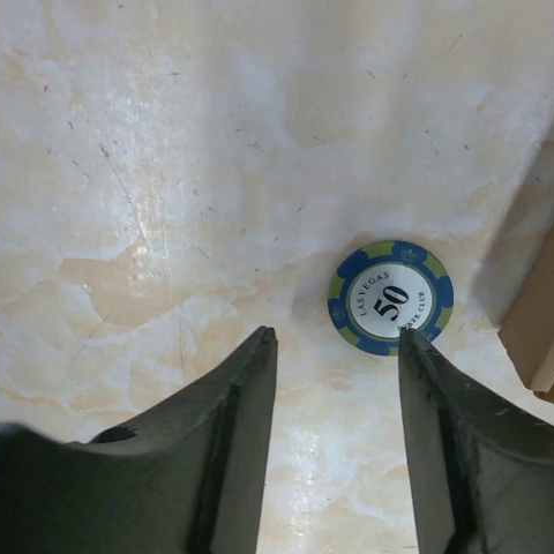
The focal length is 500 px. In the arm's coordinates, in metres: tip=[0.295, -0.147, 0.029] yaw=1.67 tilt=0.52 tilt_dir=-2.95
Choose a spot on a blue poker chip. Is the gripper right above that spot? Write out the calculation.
Blue poker chip: pixel (391, 294)
Going straight down, the gripper lands at: (339, 321)
Offset right in the image ~ 0.016 m
Offset up in the image ~ 0.010 m
Image right, in the arm's axes = (cos(yaw), sin(yaw)) = (cos(1.67), sin(1.67)) = (-0.099, 0.995)
Image up, in the arm's axes = (-sin(yaw), cos(yaw)) = (-0.995, -0.099)
Move = offset right * image right + offset up * image up = 0.016 * (-0.099, 0.995) + 0.010 * (-0.995, -0.099) = (-0.012, 0.015) m
Goal = tip + move = (0.295, -0.147) + (-0.012, 0.015) = (0.283, -0.132) m
Distance to move = sqrt((-0.012)**2 + 0.015**2) = 0.019 m
Lined up (within 0.02 m)? 0.019 < 0.02, so yes
